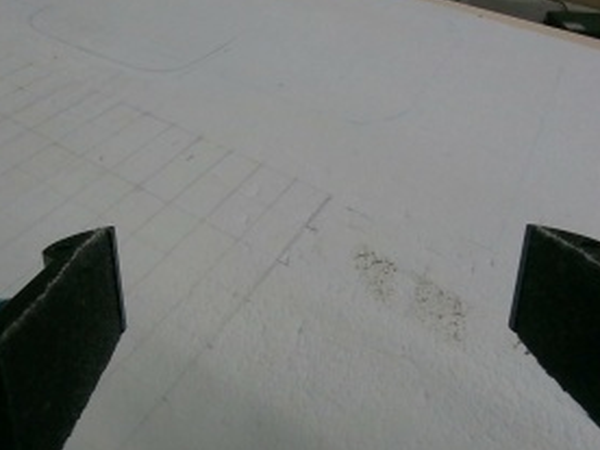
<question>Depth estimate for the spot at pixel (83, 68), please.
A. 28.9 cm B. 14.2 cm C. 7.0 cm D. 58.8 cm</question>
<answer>A.</answer>
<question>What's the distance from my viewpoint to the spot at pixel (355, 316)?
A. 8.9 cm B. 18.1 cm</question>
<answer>B.</answer>
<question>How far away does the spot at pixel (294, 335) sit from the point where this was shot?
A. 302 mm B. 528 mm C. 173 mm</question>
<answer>C.</answer>
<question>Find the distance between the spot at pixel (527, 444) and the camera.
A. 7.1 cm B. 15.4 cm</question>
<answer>B.</answer>
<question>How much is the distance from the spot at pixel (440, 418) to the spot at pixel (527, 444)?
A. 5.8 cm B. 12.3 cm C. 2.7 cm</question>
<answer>C.</answer>
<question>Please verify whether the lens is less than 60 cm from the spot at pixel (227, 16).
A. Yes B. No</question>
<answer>A.</answer>
